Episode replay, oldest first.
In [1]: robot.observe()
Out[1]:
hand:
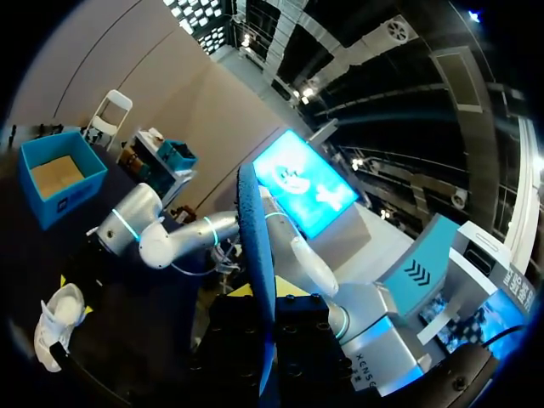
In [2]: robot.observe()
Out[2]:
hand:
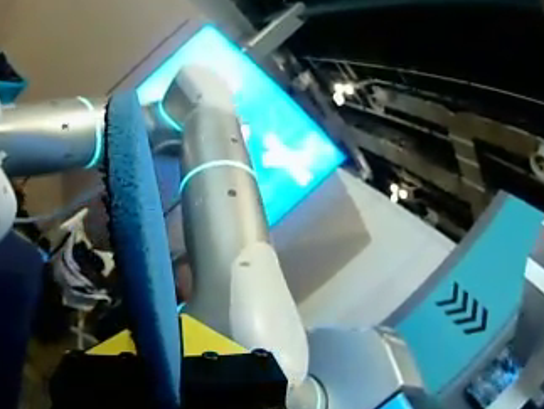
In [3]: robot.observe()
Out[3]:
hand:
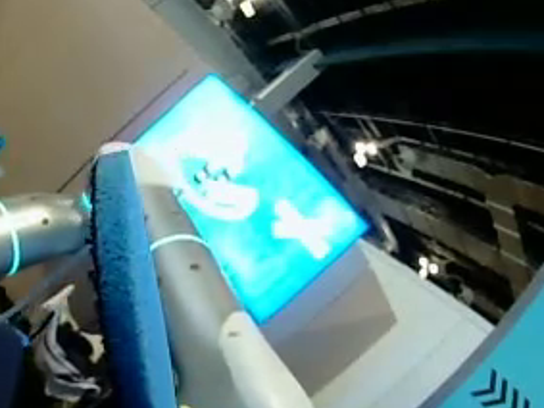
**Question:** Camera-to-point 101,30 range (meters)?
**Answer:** 2.00 m

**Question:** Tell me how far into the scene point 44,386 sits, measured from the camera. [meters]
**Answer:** 1.35 m

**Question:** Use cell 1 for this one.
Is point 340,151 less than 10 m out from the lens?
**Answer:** Yes

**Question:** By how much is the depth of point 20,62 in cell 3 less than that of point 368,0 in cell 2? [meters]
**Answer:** 3.83 m

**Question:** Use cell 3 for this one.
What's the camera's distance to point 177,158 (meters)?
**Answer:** 1.87 m

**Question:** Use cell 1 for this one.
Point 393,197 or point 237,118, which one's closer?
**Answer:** Point 237,118

